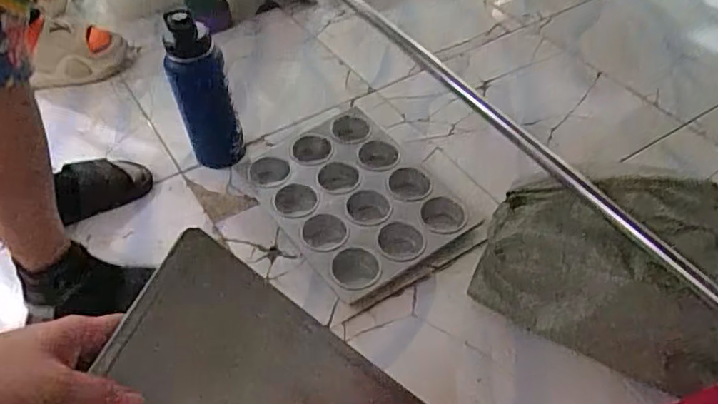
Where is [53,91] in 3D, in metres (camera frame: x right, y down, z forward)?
(-0.621, -0.225, 1.153)

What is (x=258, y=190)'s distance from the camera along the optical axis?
930 mm

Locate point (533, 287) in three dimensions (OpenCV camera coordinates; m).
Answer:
(0.230, 0.112, 0.747)

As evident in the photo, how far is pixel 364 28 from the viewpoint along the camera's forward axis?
1.290 m

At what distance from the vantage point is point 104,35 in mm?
1166

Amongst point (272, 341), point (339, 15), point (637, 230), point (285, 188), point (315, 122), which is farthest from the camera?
point (339, 15)

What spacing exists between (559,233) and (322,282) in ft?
1.083

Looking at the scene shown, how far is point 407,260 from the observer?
2.730 ft

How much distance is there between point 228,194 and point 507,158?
47.1cm

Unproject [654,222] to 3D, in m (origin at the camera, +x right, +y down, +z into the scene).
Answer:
(0.365, 0.025, 0.703)

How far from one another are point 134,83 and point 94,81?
81 millimetres

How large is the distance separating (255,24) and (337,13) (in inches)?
7.54

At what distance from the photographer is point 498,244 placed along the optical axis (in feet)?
2.534

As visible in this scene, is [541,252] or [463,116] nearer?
[541,252]

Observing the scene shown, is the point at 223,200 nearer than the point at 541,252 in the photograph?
No

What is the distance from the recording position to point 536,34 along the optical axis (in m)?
1.249

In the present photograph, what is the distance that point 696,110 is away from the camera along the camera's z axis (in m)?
1.045

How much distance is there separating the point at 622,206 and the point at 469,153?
309mm

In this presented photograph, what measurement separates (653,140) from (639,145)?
2.8 centimetres

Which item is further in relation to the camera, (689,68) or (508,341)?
(689,68)

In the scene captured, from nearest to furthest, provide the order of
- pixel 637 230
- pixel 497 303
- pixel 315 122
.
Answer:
1. pixel 637 230
2. pixel 497 303
3. pixel 315 122

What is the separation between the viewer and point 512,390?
711 millimetres

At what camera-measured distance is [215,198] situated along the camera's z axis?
0.939m
